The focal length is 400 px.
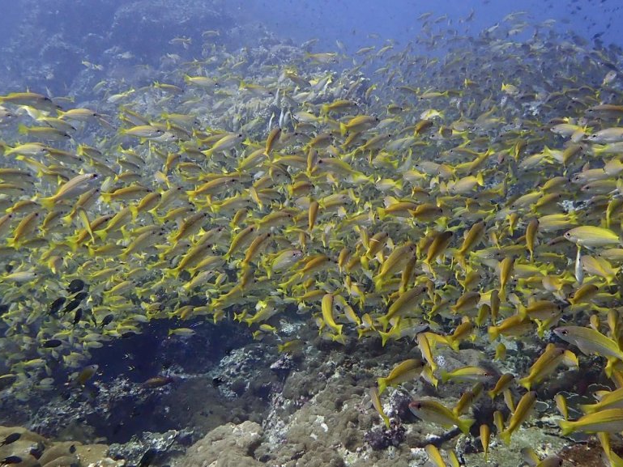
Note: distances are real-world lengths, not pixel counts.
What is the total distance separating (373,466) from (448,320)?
131 inches

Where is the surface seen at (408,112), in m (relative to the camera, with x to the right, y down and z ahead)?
(3.19, -3.98, 12.94)

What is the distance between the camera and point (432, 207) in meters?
4.07

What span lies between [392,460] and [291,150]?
6.58m

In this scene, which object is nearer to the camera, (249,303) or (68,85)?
(249,303)

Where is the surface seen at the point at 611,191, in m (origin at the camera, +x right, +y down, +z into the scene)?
(4.17, -0.59, 5.37)

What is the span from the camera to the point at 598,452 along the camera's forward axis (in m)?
3.63

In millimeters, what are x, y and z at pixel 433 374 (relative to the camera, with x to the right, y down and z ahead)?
(1189, 1365, 3824)

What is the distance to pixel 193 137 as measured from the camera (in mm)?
7786

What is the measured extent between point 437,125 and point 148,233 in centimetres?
792

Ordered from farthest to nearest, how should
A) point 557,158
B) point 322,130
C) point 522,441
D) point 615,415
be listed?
point 322,130 > point 557,158 > point 522,441 > point 615,415

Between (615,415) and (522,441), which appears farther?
(522,441)

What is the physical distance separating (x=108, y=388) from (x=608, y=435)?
8.22m

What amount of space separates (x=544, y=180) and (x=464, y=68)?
9.88 meters

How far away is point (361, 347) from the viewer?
6.42 m

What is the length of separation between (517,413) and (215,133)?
662 centimetres

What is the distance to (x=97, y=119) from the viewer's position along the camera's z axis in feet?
26.7

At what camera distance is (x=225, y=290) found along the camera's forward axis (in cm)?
696

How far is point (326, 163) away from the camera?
18.5ft

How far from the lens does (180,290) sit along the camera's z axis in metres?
6.39

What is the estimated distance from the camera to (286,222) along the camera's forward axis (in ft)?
17.1

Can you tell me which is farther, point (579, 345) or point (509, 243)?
point (509, 243)

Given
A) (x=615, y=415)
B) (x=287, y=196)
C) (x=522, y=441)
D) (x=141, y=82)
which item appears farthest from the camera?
(x=141, y=82)
